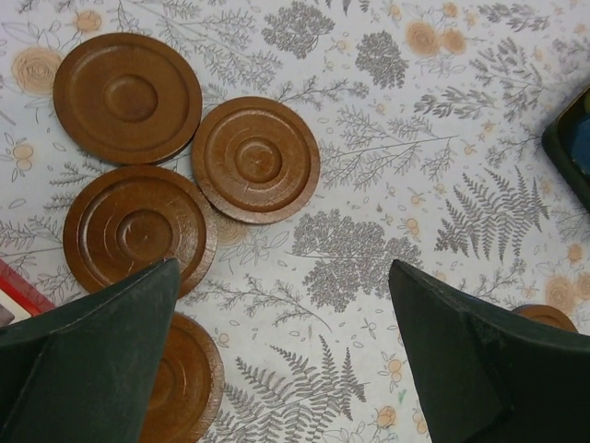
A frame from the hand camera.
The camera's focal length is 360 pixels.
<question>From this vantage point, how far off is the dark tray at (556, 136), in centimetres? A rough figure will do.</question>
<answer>38</answer>
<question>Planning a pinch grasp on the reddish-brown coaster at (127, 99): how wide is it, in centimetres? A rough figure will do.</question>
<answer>11</answer>
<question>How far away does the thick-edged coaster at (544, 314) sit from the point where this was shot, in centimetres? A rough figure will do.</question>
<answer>36</answer>
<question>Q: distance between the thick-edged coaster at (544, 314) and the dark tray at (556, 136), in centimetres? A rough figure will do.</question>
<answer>19</answer>
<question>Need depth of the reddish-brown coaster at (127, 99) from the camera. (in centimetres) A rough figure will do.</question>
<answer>28</answer>
